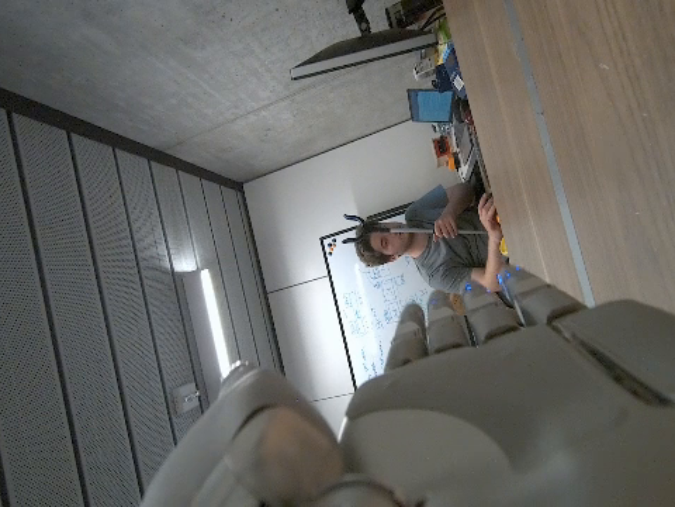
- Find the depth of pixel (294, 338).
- Depth: 2973 mm.
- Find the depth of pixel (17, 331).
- Depth: 1331 mm.
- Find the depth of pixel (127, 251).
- Depth: 1851 mm.
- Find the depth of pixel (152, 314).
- Depth: 1897 mm.
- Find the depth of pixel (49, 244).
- Depth: 1510 mm.
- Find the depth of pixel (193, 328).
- Depth: 2161 mm.
